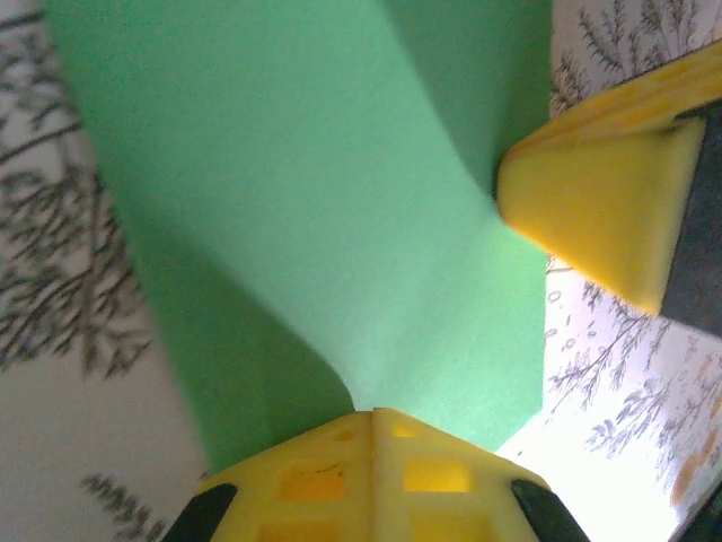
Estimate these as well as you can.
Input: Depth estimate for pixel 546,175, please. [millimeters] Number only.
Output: 88
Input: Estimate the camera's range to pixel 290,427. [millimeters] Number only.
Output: 82
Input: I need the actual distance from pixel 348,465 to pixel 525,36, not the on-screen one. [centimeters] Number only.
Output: 9.3
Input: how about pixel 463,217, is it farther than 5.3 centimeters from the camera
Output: Yes
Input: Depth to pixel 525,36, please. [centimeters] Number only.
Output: 9.4
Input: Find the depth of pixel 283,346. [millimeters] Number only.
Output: 77
